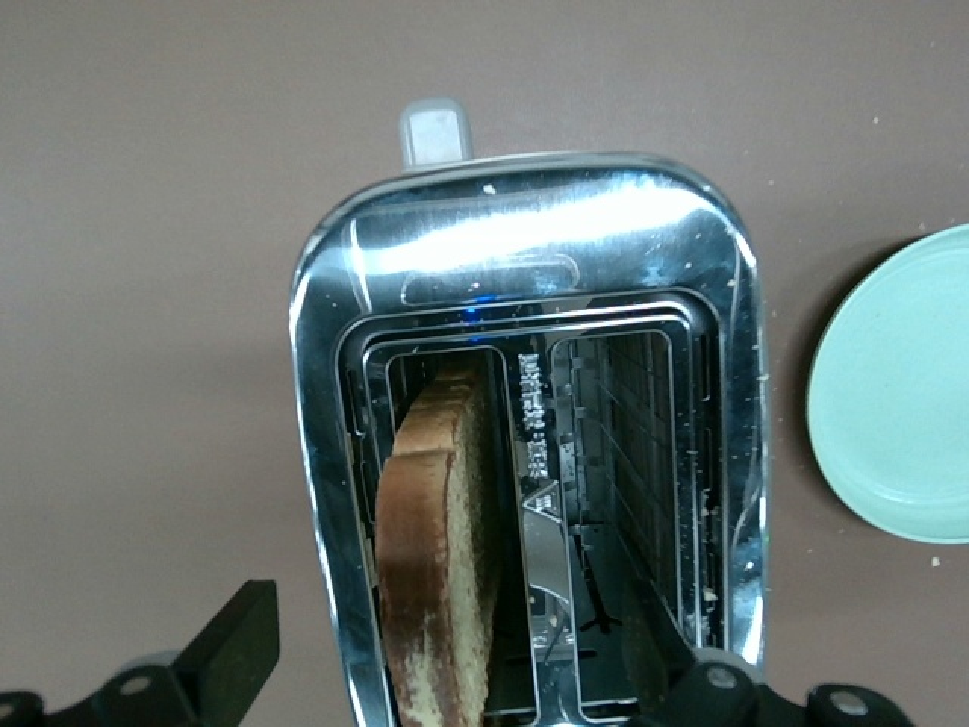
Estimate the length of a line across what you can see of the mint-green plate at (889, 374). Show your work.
Physical size: about 17.1 cm
Edges: (887, 261), (887, 530)
Size in pixels = 530 - 261 = 269 px
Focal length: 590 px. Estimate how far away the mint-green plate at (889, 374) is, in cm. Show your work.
Distance = focal length * physical size / size in pixels = 590 * 17.1 / 269 = 37.5 cm
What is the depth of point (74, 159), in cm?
34.5
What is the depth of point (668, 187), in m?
0.171
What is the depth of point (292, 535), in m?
0.391
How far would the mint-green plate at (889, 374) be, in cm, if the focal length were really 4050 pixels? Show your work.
Distance = focal length * physical size / size in pixels = 4050 * 17.1 / 269 = 257.5 cm
